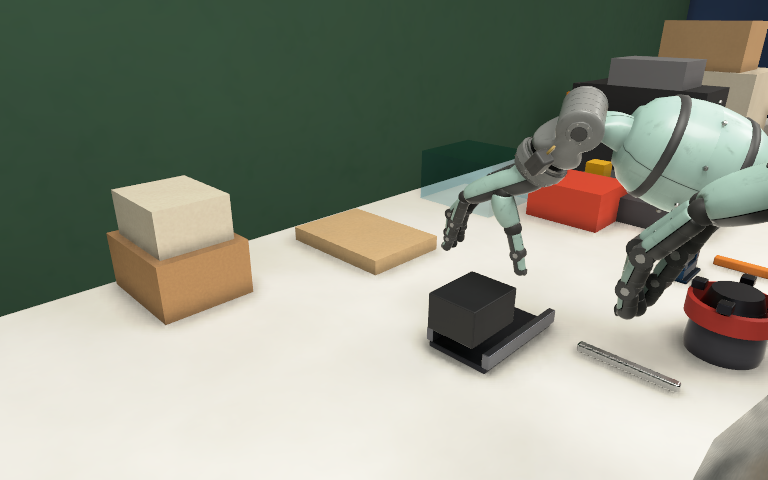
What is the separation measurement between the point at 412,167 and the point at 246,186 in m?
0.73

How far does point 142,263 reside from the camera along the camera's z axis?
846mm

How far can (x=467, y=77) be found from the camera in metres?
2.17

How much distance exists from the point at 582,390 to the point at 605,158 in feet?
3.59

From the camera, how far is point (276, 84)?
5.079 feet

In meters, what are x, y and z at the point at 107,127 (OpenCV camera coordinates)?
(-0.647, -0.263, 1.257)

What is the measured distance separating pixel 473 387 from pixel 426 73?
59.65 inches

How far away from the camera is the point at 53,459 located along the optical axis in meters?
0.59

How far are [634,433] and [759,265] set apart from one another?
652 millimetres

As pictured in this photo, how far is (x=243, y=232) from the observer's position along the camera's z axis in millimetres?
1606

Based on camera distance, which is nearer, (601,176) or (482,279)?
(482,279)

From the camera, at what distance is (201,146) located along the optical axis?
1.44 metres

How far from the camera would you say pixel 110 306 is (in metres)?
0.90

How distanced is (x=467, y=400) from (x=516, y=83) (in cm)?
203.3

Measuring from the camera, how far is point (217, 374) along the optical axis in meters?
0.73

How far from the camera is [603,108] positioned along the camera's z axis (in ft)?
1.92

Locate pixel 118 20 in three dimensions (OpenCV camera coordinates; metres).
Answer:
(-0.600, -0.496, 1.212)

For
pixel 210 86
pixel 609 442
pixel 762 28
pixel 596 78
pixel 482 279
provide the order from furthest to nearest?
pixel 596 78 > pixel 762 28 > pixel 210 86 > pixel 482 279 > pixel 609 442

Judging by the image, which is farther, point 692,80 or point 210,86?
point 692,80

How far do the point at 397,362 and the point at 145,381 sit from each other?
34.0 centimetres

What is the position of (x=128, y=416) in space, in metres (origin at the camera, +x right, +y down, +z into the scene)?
(-0.311, 0.215, 0.653)

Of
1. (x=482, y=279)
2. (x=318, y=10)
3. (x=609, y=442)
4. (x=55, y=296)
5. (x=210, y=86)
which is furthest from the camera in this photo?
(x=318, y=10)
